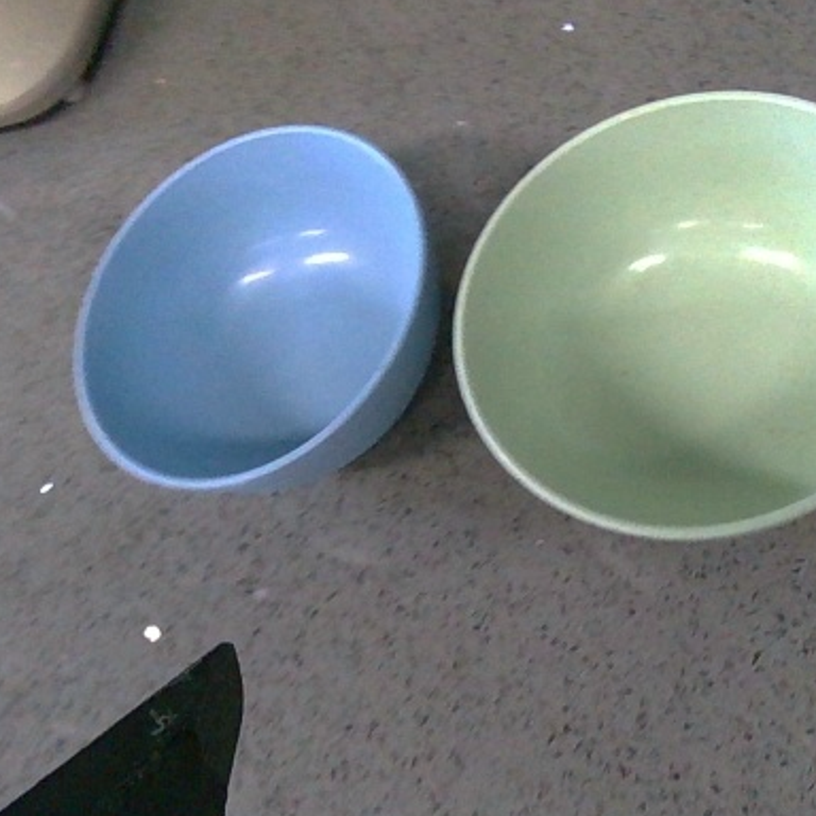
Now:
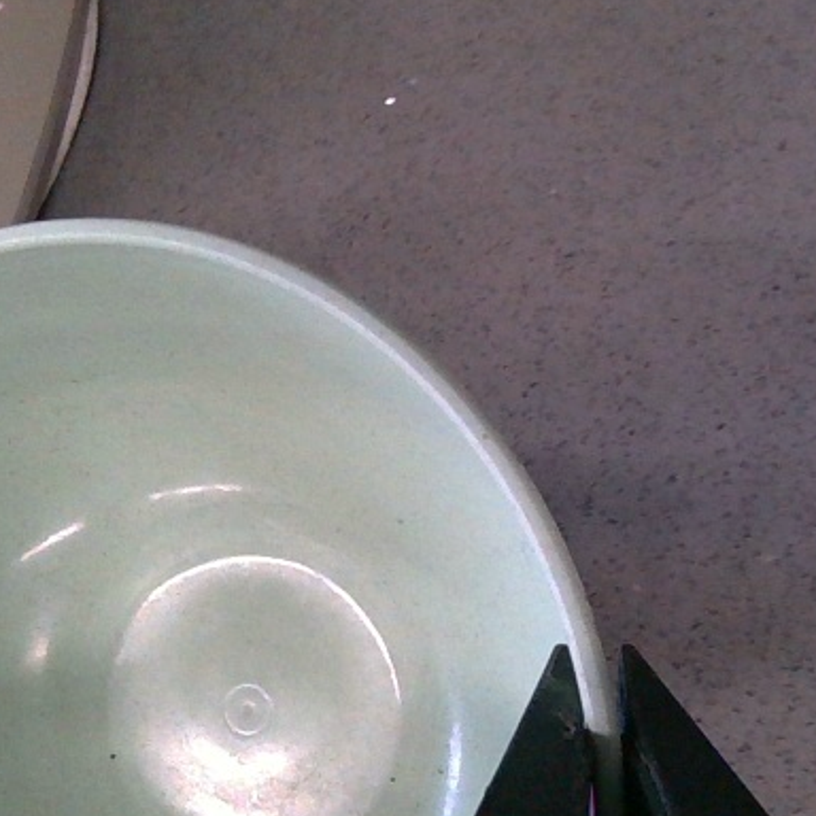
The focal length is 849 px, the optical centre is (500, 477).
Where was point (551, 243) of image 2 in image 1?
out of view
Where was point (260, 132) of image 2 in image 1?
out of view
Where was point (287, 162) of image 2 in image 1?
out of view
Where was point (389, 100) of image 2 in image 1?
out of view
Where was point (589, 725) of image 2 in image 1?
on the gripper
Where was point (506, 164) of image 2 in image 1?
out of view
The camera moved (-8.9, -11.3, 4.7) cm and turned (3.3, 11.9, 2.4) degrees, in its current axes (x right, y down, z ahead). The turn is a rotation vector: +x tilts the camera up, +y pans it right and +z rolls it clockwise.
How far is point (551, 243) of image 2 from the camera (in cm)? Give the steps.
In image 1: out of view, so can't triangulate
Depth ≈ 31.9 cm
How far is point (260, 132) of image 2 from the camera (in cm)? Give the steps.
In image 1: out of view, so can't triangulate
Depth ≈ 35.9 cm
